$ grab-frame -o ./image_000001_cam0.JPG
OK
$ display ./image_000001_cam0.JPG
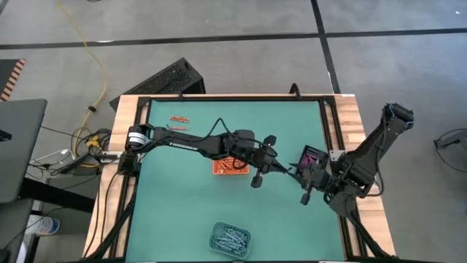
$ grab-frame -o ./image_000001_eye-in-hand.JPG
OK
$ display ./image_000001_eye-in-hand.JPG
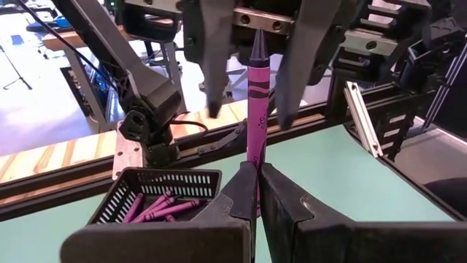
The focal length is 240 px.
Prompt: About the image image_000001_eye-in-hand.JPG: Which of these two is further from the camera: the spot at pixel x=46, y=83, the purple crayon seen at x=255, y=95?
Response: spot at pixel x=46, y=83

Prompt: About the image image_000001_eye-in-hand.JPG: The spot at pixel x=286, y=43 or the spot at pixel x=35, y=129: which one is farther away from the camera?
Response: spot at pixel x=35, y=129

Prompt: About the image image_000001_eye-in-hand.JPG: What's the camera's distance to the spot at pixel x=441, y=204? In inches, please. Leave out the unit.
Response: 13.5

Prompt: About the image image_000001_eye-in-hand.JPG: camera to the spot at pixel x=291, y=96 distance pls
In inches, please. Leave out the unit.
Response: 4.8

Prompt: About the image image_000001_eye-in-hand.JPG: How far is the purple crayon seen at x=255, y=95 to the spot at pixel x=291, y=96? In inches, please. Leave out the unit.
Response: 1.4

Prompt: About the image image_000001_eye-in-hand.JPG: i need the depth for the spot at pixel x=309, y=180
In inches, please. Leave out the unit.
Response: 15.8

